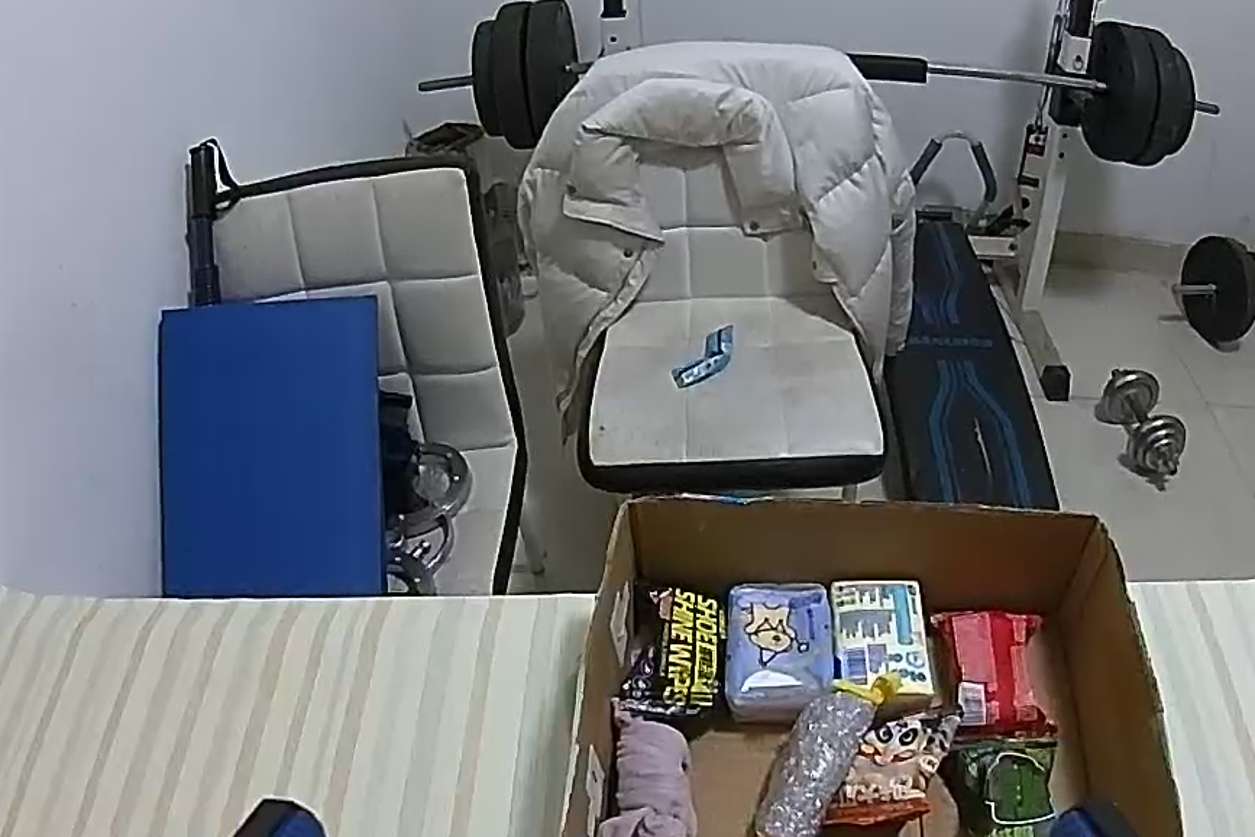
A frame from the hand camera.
Q1. To slide the green pack at column 1003, row 798 horizontally in the image until it touches the silver pouch, which way does the green pack at column 1003, row 798 move, left or right?
A1. left

Q2. If this photo were flipped vertically, which side would the red pack at column 992, row 668 be on, right or left?
A2. right

Q3. From the camera's view, to catch the silver pouch before it topples sideways into the green pack at column 1003, row 798, put the support on its left or right side?
A3. right

Q4. If the camera pans right, will the cardboard box at column 1112, row 624 drift toward the middle of the frame?
A4. yes

Q5. Were the wrist camera rolled upside down about its lens axis, would the blue tissue pack at column 779, row 653 show up to the left or right of the red pack at column 992, row 668?
A5. right

